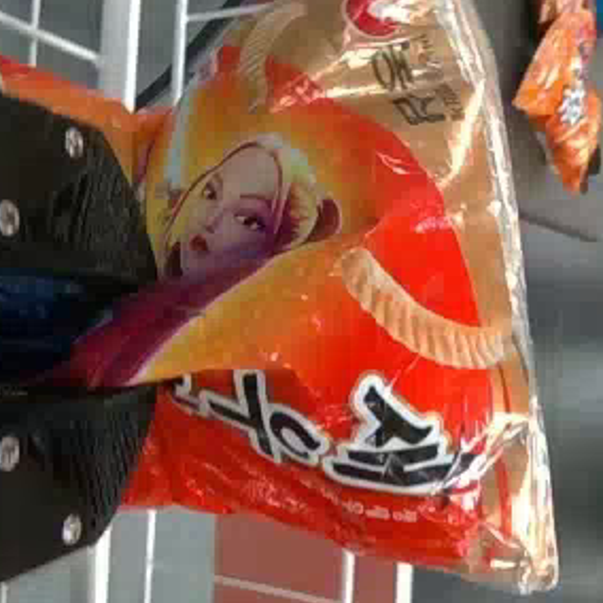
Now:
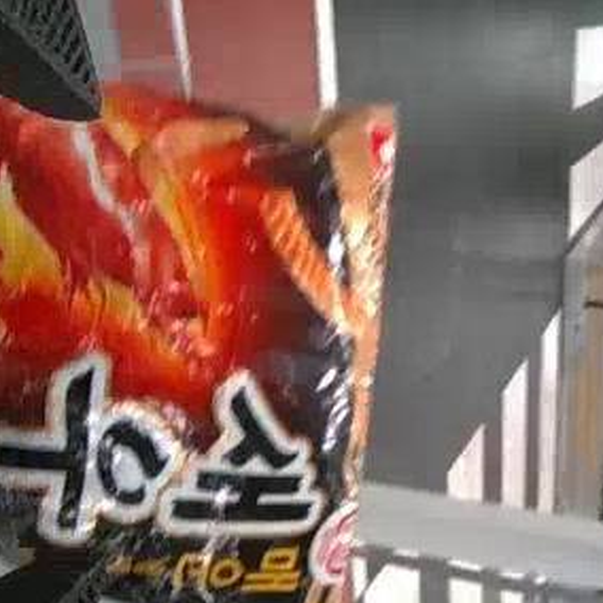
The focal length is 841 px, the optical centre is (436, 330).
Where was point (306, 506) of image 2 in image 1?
moved
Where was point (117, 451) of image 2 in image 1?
moved
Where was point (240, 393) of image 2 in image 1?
moved
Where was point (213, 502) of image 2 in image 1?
moved
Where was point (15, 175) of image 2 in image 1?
out of view
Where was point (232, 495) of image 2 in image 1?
moved
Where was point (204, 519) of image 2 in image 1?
moved
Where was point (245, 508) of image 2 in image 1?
moved
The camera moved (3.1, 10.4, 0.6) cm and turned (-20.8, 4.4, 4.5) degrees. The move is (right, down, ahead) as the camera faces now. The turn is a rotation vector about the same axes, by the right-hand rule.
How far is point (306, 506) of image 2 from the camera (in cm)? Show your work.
Match in image 1: it moved, so can't triangulate
Depth: about 23.7 cm
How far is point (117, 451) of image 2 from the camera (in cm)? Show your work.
Match in image 1: it moved, so can't triangulate
Depth: about 20.6 cm
